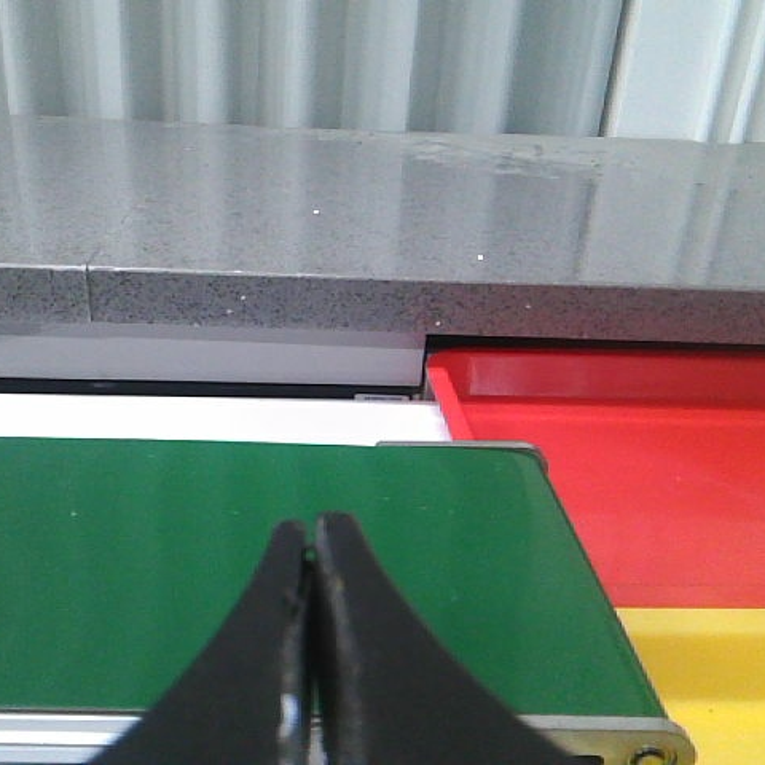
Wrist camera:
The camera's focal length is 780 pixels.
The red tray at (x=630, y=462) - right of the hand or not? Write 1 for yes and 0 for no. 1
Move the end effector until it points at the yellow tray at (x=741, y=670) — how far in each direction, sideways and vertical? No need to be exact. Right 0.17 meters; down 0.15 meters
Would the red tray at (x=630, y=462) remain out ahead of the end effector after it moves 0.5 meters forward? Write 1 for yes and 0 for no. 0
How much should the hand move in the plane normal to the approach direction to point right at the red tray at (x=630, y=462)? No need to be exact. Right 0.19 meters; down 0.15 meters
